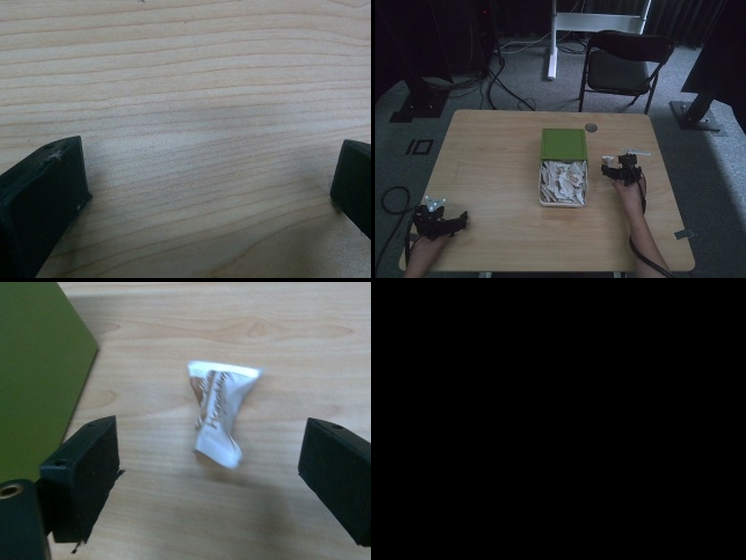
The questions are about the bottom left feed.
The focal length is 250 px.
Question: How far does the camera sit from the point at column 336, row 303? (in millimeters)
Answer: 170mm

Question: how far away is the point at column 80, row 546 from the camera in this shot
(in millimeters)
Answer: 129mm

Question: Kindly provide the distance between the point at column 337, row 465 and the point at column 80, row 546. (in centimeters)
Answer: 12.4cm

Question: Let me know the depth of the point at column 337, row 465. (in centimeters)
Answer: 7.8cm

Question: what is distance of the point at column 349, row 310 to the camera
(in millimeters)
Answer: 165mm

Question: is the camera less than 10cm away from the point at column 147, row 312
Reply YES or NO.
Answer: NO

